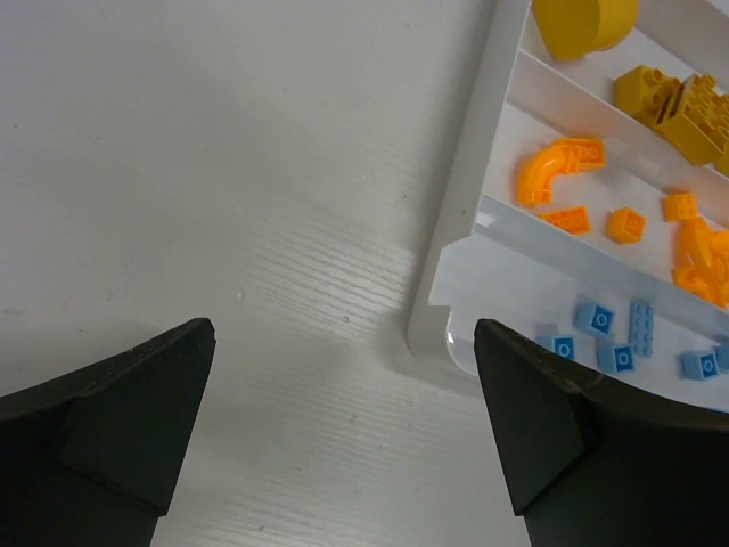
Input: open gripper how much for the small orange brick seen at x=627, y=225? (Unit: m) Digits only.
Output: 0.022
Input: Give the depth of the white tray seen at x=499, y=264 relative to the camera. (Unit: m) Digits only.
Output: 0.238
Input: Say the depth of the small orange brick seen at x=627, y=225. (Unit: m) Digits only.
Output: 0.262
